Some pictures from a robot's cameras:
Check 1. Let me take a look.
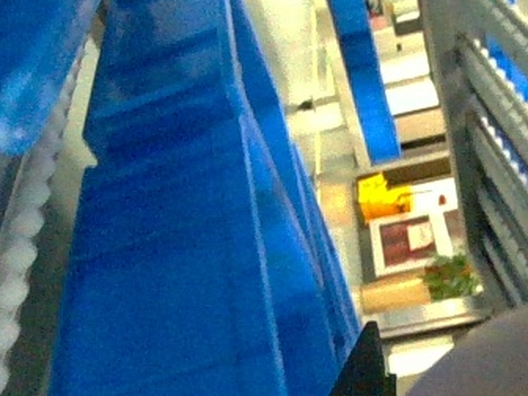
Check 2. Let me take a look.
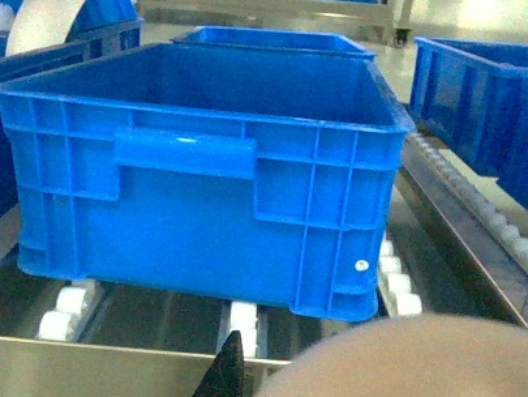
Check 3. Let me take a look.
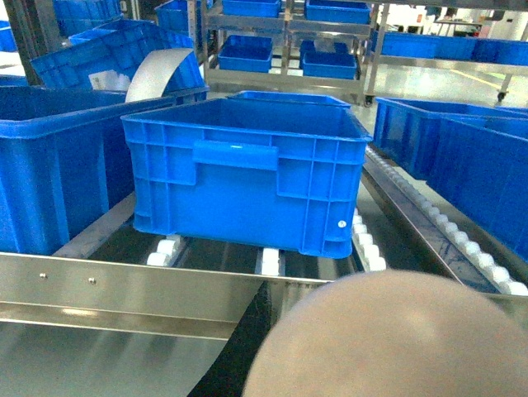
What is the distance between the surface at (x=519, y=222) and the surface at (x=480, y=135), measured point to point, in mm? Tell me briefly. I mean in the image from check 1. ~190 millimetres
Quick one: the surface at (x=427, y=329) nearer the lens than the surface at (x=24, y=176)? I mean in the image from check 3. yes
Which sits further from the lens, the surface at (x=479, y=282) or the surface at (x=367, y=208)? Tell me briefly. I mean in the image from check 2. The surface at (x=479, y=282) is farther.
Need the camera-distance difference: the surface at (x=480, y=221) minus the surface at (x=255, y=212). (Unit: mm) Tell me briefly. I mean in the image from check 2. 326 millimetres farther.
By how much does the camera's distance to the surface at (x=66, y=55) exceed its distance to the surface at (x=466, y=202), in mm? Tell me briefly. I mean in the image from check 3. Around 144 millimetres, I think.
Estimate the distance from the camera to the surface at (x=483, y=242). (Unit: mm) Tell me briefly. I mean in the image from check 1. The surface at (x=483, y=242) sits about 1353 millimetres away.
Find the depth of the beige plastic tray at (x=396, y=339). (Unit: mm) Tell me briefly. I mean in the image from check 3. 73 millimetres.
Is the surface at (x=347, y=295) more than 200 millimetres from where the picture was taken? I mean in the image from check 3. no
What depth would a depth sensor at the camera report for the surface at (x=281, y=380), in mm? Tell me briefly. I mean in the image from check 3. Roughly 77 millimetres from the viewpoint.
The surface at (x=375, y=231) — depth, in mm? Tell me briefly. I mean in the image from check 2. It's roughly 398 millimetres from the lens.
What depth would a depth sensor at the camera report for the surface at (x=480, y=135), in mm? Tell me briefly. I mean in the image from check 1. About 1128 millimetres from the camera.
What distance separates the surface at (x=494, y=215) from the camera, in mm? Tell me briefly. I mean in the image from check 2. Its depth is about 710 millimetres.
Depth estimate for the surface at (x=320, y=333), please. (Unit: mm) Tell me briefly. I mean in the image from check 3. Approximately 80 millimetres.
